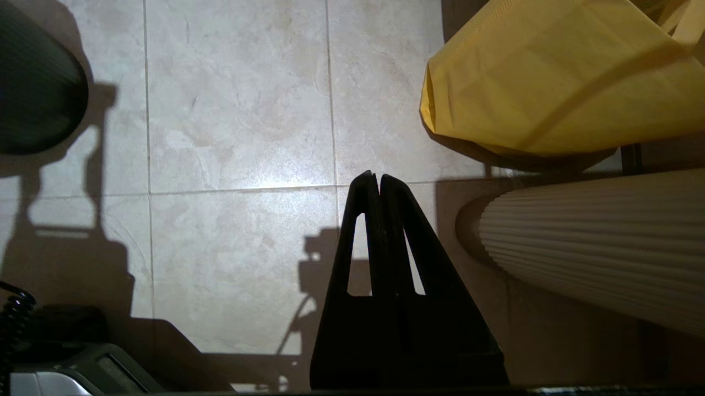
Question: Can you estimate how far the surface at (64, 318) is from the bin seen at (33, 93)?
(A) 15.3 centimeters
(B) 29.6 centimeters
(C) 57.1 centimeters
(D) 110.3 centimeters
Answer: (B)

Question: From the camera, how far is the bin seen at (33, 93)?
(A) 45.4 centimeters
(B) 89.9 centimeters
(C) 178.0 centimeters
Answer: (A)

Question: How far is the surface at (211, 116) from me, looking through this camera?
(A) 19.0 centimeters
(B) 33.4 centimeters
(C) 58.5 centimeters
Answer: (C)

